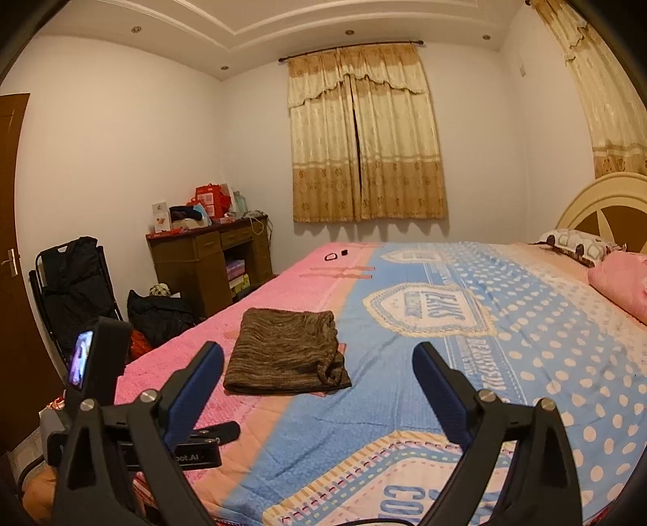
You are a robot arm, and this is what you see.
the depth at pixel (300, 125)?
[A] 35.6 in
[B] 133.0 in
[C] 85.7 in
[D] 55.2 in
[C]
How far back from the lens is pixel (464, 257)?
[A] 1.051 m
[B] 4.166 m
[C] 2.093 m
[A]
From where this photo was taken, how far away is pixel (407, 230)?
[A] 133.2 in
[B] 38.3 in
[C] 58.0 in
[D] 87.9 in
[D]
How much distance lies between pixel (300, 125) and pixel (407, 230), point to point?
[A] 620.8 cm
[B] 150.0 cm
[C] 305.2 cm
[B]
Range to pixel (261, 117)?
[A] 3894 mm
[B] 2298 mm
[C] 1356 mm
[B]
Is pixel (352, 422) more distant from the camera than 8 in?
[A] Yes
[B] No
[A]
